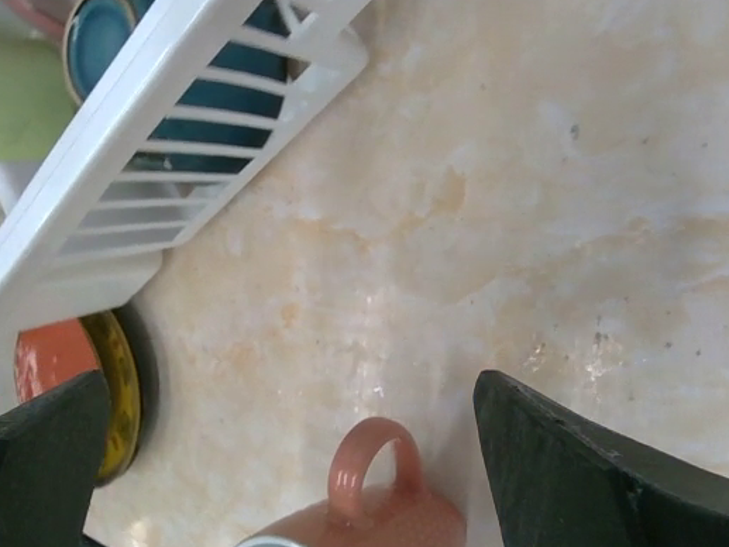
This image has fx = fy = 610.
**Question:** How far away does point x=540, y=386 sit from the point where this was shot?
**Answer:** It's roughly 0.268 meters from the lens.

**Question:** How far away does point x=9, y=471 sit from the point where this was shot?
**Answer:** It's roughly 0.090 meters from the lens.

**Question:** How far away does point x=17, y=140 sit from the point where this was shot?
**Answer:** It's roughly 0.332 meters from the lens.

**Question:** How far away does point x=581, y=11 sit from the point where this was shot?
**Answer:** It's roughly 0.250 meters from the lens.

**Question:** How far away does point x=188, y=324 sit from the point where this was shot?
**Answer:** It's roughly 0.379 meters from the lens.

